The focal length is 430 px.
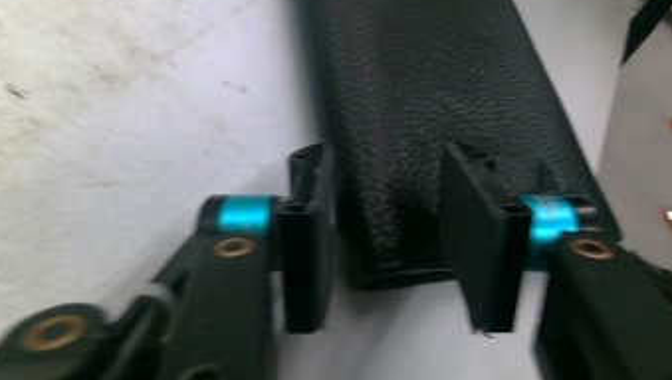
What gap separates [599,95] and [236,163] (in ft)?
0.616

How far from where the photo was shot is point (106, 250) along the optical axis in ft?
0.304

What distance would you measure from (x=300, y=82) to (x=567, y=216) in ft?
0.281

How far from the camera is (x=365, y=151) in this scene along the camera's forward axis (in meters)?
0.109

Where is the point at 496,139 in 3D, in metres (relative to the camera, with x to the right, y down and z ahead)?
(0.053, -0.017, 0.141)

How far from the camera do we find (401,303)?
11.2 centimetres

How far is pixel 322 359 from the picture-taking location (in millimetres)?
100

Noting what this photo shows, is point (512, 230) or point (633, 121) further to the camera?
point (633, 121)

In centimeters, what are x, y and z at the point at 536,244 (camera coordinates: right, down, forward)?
(3.7, 1.0, 7.8)

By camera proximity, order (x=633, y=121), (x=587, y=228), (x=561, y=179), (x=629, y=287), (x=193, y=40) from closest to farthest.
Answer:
(x=629, y=287) < (x=587, y=228) < (x=193, y=40) < (x=561, y=179) < (x=633, y=121)

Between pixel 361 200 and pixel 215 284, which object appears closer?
pixel 215 284

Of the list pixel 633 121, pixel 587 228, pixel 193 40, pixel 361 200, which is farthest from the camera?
pixel 633 121

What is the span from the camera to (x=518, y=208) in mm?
74

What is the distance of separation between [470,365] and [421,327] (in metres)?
0.017

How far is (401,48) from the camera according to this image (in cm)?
14.1

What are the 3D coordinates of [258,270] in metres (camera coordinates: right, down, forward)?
(-0.011, 0.012, 0.064)

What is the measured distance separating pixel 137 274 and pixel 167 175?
0.024m

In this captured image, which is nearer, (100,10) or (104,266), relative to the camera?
(104,266)

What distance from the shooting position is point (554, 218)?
81 mm

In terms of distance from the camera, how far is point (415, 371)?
0.108 metres

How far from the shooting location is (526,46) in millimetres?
176

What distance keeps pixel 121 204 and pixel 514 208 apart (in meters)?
0.083
